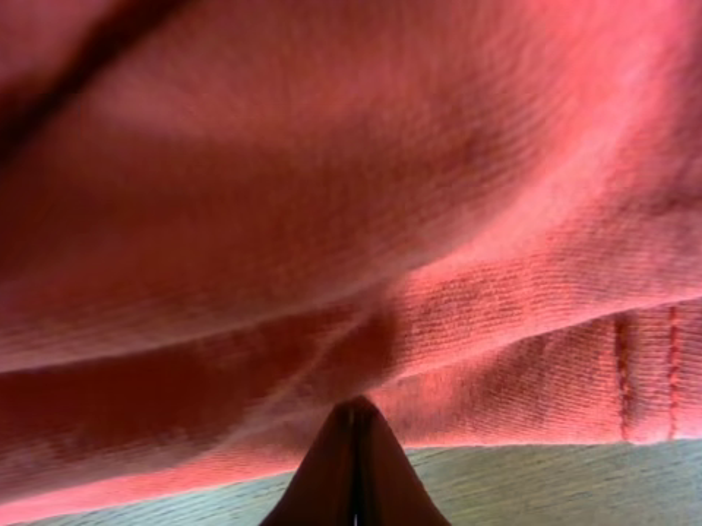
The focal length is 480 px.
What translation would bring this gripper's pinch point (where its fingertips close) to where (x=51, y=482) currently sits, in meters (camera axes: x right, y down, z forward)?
(-0.062, 0.011, 0.002)

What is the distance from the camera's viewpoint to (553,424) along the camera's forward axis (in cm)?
8.9

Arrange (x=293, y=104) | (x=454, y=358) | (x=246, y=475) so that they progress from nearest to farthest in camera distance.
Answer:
1. (x=293, y=104)
2. (x=454, y=358)
3. (x=246, y=475)

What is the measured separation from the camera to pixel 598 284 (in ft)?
0.243

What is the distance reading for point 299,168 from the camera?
0.213ft

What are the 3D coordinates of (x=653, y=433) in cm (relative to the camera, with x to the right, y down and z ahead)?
(5.5, 3.1, 8.5)

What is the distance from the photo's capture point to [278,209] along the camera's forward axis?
0.067m

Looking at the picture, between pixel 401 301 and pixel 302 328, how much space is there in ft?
0.060

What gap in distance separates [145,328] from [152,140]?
1.18 inches

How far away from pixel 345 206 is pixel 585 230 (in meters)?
0.037

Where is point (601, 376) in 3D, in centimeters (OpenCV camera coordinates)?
(4.5, 2.0, 8.4)

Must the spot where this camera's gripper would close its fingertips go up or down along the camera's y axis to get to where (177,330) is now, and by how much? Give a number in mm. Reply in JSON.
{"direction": "up", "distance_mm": 23}

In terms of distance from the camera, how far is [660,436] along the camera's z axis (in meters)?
0.085

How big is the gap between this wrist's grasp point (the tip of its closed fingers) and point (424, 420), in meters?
0.015

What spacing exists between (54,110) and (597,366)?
95 millimetres

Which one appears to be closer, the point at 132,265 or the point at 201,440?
the point at 132,265

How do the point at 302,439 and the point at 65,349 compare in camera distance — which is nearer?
the point at 65,349

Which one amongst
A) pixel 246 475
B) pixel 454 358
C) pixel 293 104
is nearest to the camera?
pixel 293 104

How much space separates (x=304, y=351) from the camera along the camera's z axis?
0.283 ft

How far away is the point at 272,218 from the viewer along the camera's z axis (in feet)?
0.223

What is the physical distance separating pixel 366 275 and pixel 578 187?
0.033 m

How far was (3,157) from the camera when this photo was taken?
69 mm

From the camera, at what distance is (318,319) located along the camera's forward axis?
84 mm

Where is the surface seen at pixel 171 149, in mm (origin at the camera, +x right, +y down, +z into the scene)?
(-25, -16, 66)

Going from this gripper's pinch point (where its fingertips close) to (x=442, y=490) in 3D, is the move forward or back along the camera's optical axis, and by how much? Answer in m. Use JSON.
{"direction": "forward", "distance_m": 0.020}

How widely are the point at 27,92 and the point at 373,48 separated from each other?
0.047 meters

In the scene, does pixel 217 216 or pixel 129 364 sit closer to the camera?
pixel 217 216
